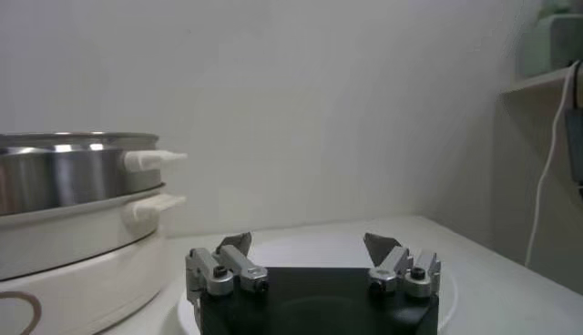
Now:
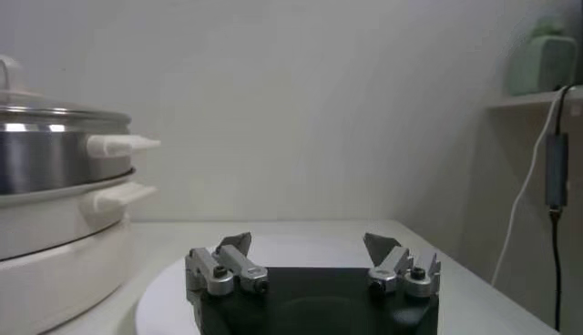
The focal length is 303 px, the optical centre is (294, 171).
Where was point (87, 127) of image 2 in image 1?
[122, 145]
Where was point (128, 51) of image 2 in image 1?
[149, 78]
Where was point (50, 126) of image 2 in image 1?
[91, 146]
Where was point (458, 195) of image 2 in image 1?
[481, 183]
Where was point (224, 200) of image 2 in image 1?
[248, 209]
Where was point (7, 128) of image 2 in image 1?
[57, 149]
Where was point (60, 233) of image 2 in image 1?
[105, 241]
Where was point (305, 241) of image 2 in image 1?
[331, 240]
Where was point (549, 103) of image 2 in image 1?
[563, 79]
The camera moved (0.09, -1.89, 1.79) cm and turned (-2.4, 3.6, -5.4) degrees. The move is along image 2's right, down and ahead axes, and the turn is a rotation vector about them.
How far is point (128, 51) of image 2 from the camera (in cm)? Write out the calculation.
Same point in image 1: (149, 78)
Lens distortion: small
With the camera's turn undone = (149, 78) rotated by (2.4, -3.6, 5.4) degrees = (133, 46)
Shift in x = 133 - 128 = 5 px, too small to triangulate
Depth ~ 62.2 cm
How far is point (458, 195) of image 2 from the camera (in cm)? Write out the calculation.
Same point in image 1: (481, 183)
Lens distortion: small
With the camera's turn undone = (481, 183) rotated by (2.4, -3.6, 5.4) degrees = (454, 186)
Shift in y = 186 - 195 = -9 px, too small to triangulate
Depth ~ 71.0 cm
